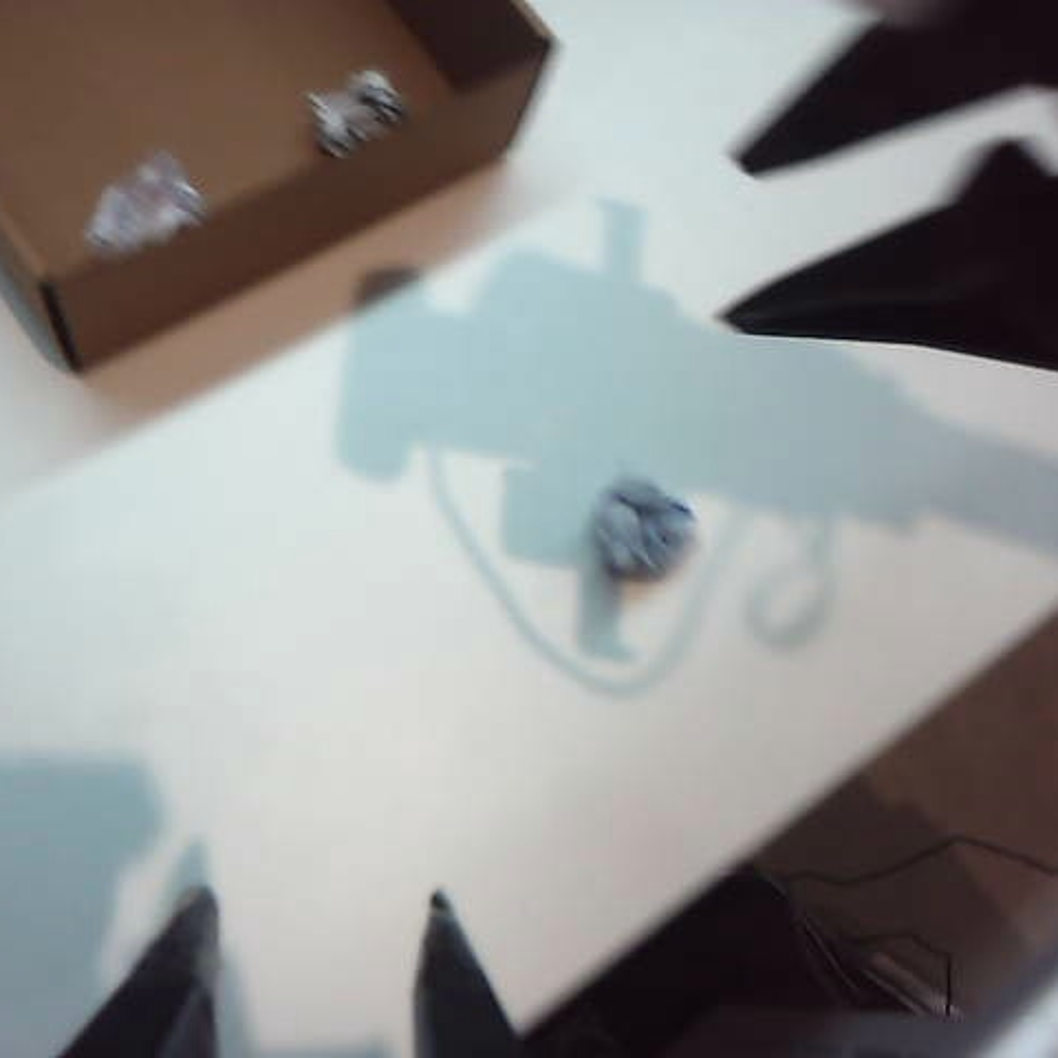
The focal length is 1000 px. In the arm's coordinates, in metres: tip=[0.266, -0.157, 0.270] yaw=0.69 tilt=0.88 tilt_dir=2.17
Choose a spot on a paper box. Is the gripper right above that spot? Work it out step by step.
Paper box: pixel (36, 100)
Where the gripper would land: (295, 921)
Error right in the image ≈ -0.122 m
Error up in the image ≈ 0.299 m
Image right, in the arm's axes = (cos(yaw), sin(yaw)) = (cos(0.69), sin(0.69)) = (0.771, 0.637)
Image up, in the arm's axes = (-sin(yaw), cos(yaw)) = (-0.637, 0.771)
Move = error right × image right + error up × image up = -0.122 × (0.771, 0.637) + 0.299 × (-0.637, 0.771) = (-0.285, 0.153) m
Target = tip + move = (0.266, -0.157) + (-0.285, 0.153) = (-0.019, -0.004) m
Length of the move = √((-0.285)² + 0.153²) = 0.323 m
Lined up (within 0.02 m)? 0.323 ≥ 0.02, so no
